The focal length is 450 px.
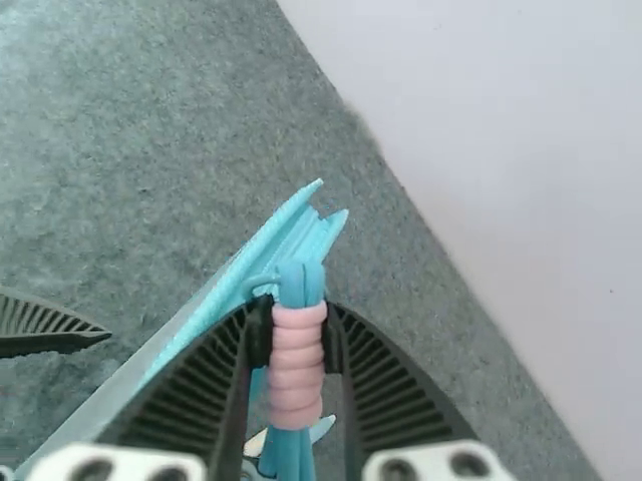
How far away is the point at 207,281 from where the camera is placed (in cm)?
35.1

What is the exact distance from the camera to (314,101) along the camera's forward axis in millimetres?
450

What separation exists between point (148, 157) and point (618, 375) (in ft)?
1.692

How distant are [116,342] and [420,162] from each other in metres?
0.358

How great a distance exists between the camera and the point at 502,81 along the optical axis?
421 millimetres

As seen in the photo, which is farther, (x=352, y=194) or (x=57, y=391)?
(x=352, y=194)

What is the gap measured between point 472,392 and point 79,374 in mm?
359

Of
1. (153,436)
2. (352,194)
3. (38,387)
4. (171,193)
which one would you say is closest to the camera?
(153,436)

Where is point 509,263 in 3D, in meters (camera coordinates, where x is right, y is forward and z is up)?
(0.198, 0.502, -0.024)

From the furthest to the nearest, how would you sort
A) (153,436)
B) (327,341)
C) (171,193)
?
(171,193) > (327,341) > (153,436)

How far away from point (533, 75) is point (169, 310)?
36.3 centimetres

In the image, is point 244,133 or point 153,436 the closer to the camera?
point 153,436

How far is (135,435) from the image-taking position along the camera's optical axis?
0.081 metres

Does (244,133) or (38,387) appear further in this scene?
(244,133)

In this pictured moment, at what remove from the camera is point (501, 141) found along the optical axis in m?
0.451

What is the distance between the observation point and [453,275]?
0.495 metres

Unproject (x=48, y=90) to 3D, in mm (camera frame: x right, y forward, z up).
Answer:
(-207, 333, 111)

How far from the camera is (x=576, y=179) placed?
0.418 metres

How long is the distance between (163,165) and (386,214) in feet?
0.725

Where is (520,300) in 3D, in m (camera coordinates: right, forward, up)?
(0.214, 0.513, -0.067)

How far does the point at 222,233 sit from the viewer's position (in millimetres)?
366

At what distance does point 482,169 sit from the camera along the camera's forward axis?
476 mm

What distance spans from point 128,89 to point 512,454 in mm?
497
